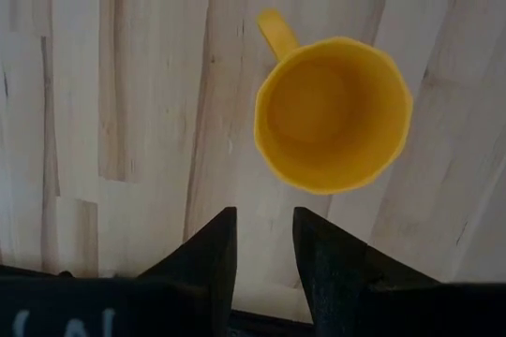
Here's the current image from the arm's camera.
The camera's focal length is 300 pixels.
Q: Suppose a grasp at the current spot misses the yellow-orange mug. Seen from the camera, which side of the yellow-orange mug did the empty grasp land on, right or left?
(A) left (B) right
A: A
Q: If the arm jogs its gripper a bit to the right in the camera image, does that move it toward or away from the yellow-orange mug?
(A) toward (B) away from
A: A
